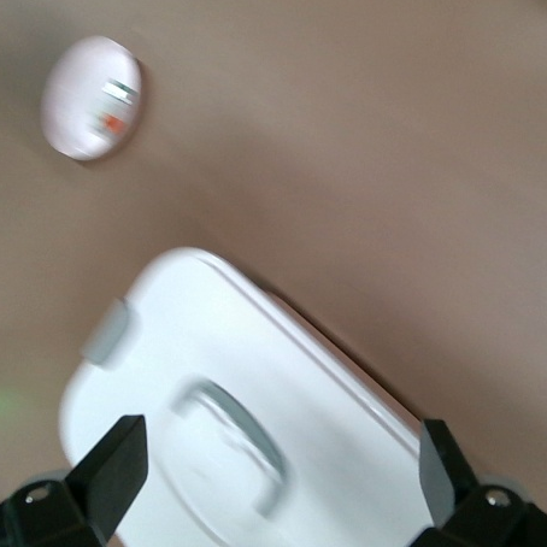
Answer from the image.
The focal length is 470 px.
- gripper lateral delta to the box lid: 11.4cm to the left
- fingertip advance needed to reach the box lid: 23.9cm
